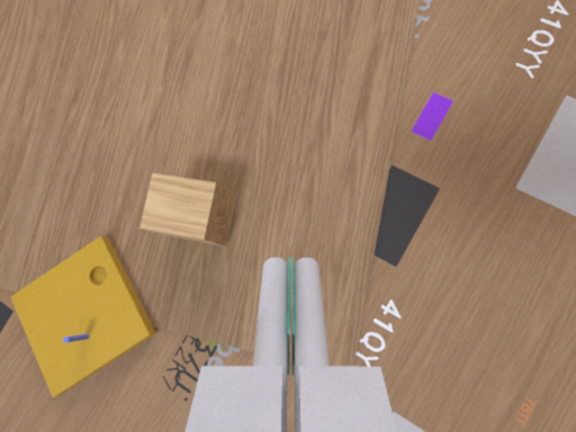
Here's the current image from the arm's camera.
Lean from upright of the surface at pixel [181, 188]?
~90 deg

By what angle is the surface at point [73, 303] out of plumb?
~90 deg

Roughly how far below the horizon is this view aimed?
~75 deg

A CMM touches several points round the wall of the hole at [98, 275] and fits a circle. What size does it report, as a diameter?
~1.5 centimetres

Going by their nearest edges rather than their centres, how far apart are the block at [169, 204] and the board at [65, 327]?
~4.7 centimetres

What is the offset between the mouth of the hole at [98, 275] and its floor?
~0.5 centimetres

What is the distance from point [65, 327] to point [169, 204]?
~13.9 centimetres

